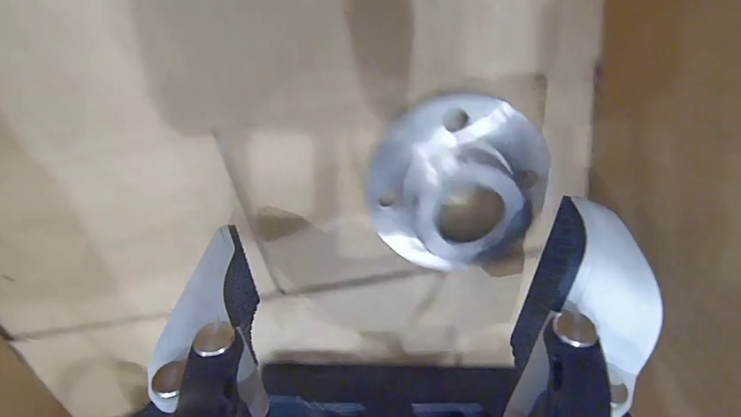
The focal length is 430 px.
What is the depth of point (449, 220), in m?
0.136
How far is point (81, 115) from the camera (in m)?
0.118
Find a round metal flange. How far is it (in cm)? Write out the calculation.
Position in the image: (457, 174)
Edges: (404, 256), (510, 105)
Apparent size = √((510 - 404)² + (256 - 105)²) = 184 px
Physical size ≈ 5.9 cm
Depth = focal length × physical size / apparent size = 430 × 5.9 / 184 = 13.8 cm
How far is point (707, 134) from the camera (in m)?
0.082
